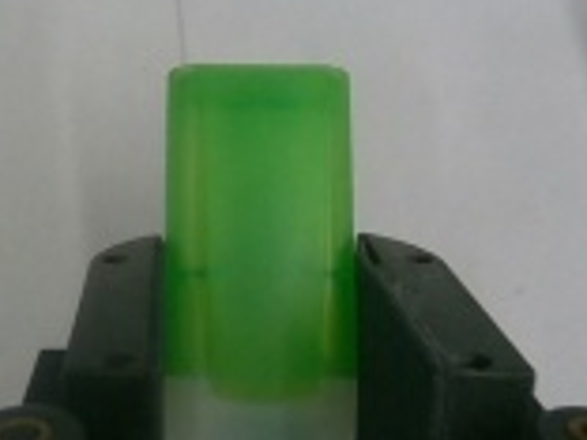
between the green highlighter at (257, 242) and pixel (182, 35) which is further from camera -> The farther one is pixel (182, 35).
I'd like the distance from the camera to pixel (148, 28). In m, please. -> Its depth is about 0.174 m.
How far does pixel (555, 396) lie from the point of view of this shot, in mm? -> 159 mm.
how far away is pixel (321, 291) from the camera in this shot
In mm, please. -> I'd say 88 mm.
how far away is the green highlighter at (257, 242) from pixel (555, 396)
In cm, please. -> Estimated: 9.5 cm.
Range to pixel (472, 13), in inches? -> I'd estimate 7.4 in.
